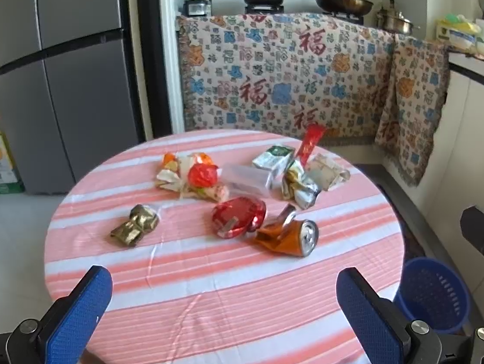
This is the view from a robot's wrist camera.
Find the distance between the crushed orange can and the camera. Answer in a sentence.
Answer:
The camera is 36.8 centimeters from the crushed orange can.
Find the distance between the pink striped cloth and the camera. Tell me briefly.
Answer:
About 33.0 centimeters from the camera.
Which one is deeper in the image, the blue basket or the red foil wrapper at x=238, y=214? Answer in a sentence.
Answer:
The blue basket is the more distant one.
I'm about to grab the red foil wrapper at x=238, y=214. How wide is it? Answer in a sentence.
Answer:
It's about 8.9 centimeters across.
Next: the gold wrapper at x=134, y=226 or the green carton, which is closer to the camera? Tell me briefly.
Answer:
The gold wrapper, it seems.
